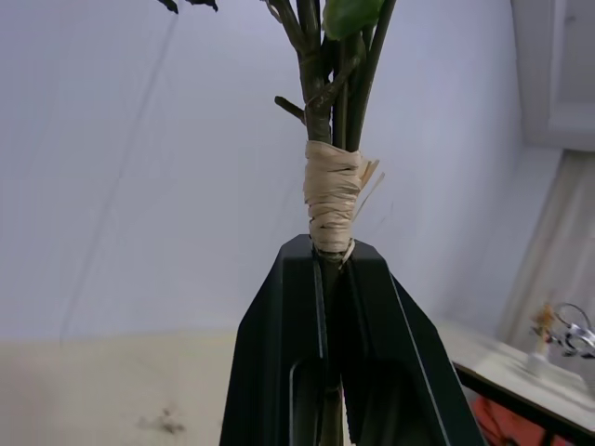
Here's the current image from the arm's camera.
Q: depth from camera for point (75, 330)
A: 446 millimeters
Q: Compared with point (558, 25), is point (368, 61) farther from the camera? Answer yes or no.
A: no
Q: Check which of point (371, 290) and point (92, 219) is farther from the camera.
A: point (92, 219)
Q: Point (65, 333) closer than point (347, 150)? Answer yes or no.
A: no
